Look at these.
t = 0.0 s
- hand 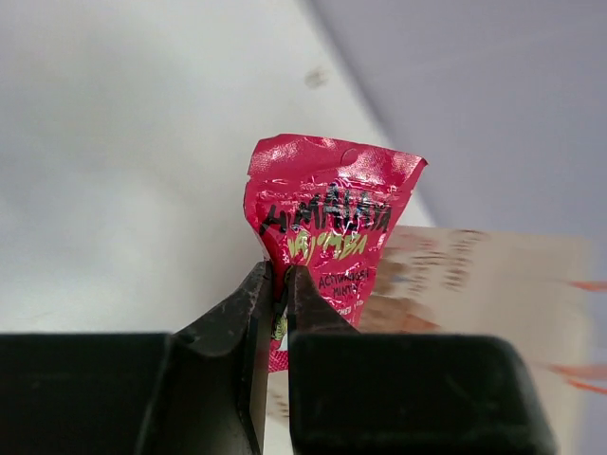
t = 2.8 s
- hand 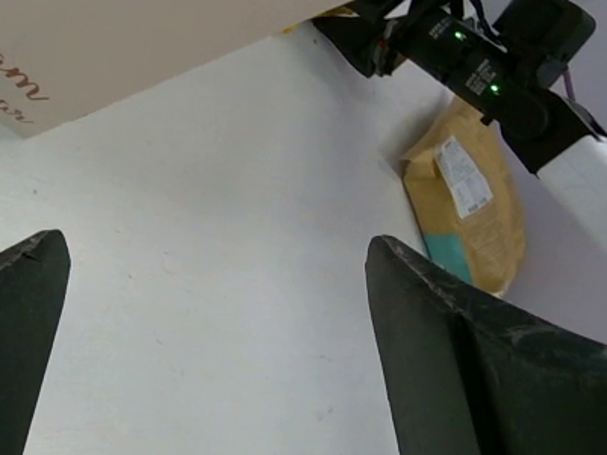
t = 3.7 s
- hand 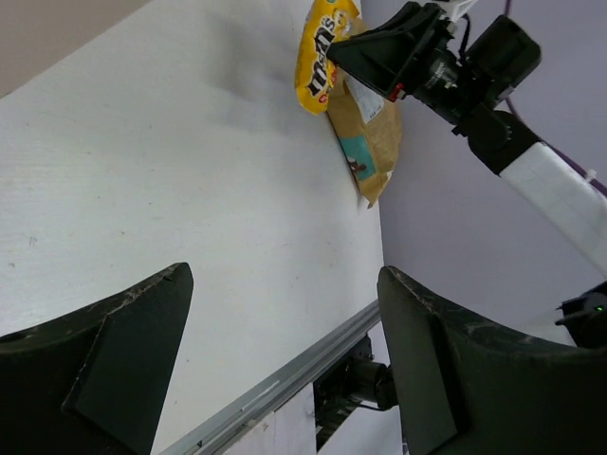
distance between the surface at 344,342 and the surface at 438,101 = 40.3 cm
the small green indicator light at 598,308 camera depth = 40.2 cm
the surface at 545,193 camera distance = 41.2 cm
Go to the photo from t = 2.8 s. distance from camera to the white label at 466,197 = 71.8 cm
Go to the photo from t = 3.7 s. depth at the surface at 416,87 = 42.4 cm
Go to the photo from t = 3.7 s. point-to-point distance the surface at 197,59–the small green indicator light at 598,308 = 50.6 cm
